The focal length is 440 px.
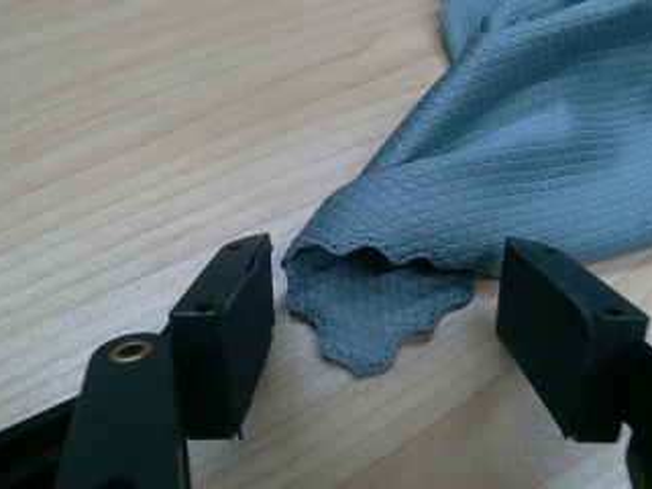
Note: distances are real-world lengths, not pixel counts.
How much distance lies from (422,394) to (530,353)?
0.03 meters

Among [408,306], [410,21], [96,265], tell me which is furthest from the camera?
[410,21]

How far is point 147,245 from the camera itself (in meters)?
0.12

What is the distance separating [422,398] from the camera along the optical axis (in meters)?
0.10

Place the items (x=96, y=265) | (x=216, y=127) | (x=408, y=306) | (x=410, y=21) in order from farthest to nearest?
1. (x=410, y=21)
2. (x=216, y=127)
3. (x=96, y=265)
4. (x=408, y=306)

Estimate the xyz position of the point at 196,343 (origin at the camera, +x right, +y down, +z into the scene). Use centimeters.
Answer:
(-1.9, 1.5, 6.7)

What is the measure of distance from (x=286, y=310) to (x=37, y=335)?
6.2cm

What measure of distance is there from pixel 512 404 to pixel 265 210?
7.9cm

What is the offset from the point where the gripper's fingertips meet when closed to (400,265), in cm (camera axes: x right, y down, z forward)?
(0.2, -0.3, -1.4)

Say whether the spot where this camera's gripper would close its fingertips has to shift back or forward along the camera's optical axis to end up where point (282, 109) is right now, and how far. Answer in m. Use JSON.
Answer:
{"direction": "forward", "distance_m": 0.032}

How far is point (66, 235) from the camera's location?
12.3 cm

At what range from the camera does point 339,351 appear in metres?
0.10

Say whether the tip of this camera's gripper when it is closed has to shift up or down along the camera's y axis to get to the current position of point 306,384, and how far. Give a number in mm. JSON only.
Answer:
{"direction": "down", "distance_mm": 24}

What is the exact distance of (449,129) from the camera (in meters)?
0.11

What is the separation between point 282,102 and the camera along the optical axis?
0.15m

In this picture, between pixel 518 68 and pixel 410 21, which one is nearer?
pixel 518 68

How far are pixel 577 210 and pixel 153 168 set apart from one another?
116 millimetres

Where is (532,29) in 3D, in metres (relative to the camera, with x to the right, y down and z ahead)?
(0.056, -0.058, 0.117)

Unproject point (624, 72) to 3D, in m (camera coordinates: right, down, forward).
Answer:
(0.089, -0.051, 0.127)

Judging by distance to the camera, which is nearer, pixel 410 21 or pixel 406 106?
pixel 406 106

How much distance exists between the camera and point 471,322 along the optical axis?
0.341 ft

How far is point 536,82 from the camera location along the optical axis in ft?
0.40

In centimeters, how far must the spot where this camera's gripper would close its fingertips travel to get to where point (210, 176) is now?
5.9

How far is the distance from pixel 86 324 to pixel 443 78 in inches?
4.35

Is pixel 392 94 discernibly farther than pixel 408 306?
Yes

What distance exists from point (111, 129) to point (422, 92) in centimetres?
10.2

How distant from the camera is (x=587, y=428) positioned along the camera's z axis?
6.7 centimetres
